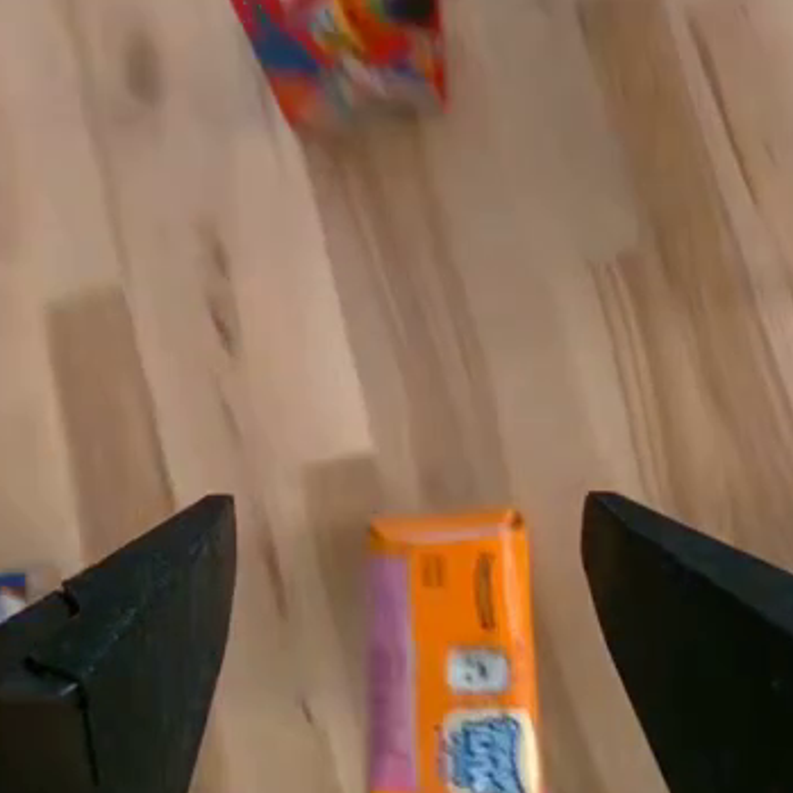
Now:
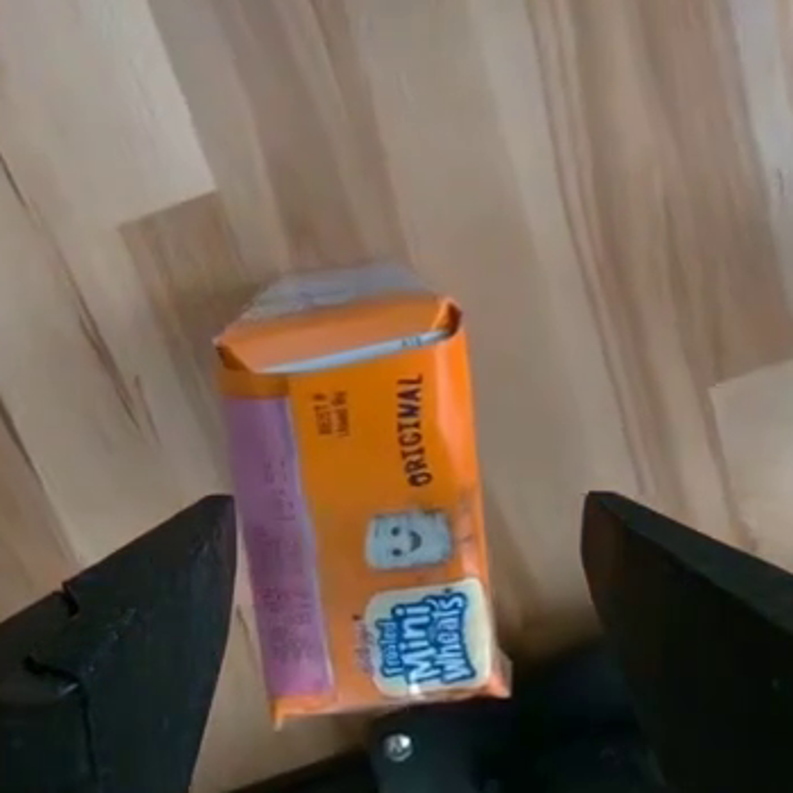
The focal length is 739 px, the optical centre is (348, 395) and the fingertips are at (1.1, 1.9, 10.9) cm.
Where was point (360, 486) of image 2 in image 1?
[448, 625]
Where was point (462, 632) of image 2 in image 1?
[515, 756]
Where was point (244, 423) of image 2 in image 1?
[377, 572]
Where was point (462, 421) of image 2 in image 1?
[520, 591]
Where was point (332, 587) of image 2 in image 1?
[423, 700]
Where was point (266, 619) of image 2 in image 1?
[376, 721]
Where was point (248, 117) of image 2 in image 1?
[405, 406]
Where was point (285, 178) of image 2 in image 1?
[425, 449]
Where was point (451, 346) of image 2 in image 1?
[515, 537]
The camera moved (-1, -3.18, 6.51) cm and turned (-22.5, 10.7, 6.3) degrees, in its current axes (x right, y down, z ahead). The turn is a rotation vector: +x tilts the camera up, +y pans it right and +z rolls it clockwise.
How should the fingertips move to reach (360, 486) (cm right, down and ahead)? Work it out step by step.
Match in image 1: (448, 625)
Lens distortion: small
Without the rotation = (448, 625) rotated by (22.5, -10.7, -6.3) degrees = (314, 322)
Parallax in y = 322 - 486 = -164 px
Pixels from centre = 322 - 395 = -73 px
Depth = (focal length * move down - pixels from centre * move ahead) / parallax = (739 * (-3.18) - (-73) * 6.51) / (-164) = (-2350.02 - (-475.23)) / (-164) = -1874.79 / (-164) = 11.4 cm
Right of the camera = (x - centre x) * depth / focal length = (360 - 348) * 11.4 / 739 = 0.2 cm
Down from the camera = (y - centre y) * depth / focal length = (486 - 395) * 11.4 / 739 = 1.4 cm
Offset = (right, down, depth) - fingertips = (0.2, 1.4, 11.4) - (1.1, 1.9, 10.9) = (-0.9, -0.5, 0.5) cm
Between the fingers? maybe
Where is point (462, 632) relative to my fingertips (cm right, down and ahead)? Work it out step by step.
Match in image 1: (515, 756)
Lens distortion: small
Without the rotation = (515, 756) rotated by (22.5, -10.7, -6.3) degrees = (383, 426)
Parallax in y = 426 - 632 = -206 px
Pixels from centre = 426 - 395 = 31 px
Depth = (focal length * move down - pixels from centre * move ahead) / parallax = (739 * (-3.18) - 31 * 6.51) / (-206) = (-2350.02 - 201.81) / (-206) = -2551.83 / (-206) = 12.4 cm
Right of the camera = (x - centre x) * depth / focal length = (462 - 348) * 12.4 / 739 = 1.9 cm
Down from the camera = (y - centre y) * depth / focal length = (632 - 395) * 12.4 / 739 = 4.0 cm
Offset = (right, down, depth) - fingertips = (1.9, 4.0, 12.4) - (1.1, 1.9, 10.9) = (0.8, 2.1, 1.5) cm
Between the fingers? no
